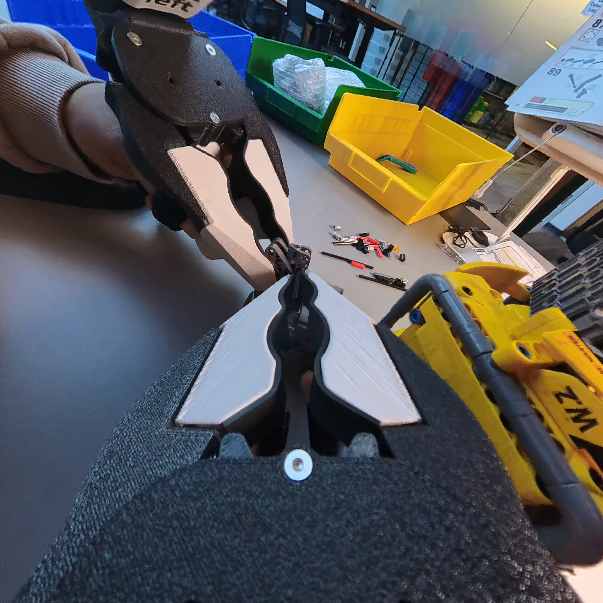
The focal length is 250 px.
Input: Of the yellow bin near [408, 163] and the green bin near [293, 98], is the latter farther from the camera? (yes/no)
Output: No.
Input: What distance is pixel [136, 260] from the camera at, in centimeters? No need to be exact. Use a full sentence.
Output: Looking through the camera, pixel [136, 260] is about 21 centimeters away.
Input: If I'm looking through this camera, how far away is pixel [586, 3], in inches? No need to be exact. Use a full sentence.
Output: Looking through the camera, pixel [586, 3] is about 99 inches away.
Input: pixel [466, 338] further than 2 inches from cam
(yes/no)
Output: Yes.
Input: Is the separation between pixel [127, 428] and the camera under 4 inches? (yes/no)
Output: Yes.
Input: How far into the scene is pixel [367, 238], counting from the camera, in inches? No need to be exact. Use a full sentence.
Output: The depth of pixel [367, 238] is 13 inches.
